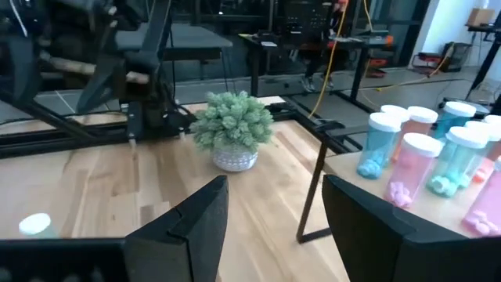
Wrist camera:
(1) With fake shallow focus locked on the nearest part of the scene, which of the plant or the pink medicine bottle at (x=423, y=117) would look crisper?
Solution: the pink medicine bottle
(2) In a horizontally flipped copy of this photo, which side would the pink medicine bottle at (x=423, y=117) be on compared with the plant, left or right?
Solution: left
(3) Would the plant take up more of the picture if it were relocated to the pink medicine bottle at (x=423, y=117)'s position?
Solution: yes
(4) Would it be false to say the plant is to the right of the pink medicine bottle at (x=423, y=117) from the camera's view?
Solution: yes
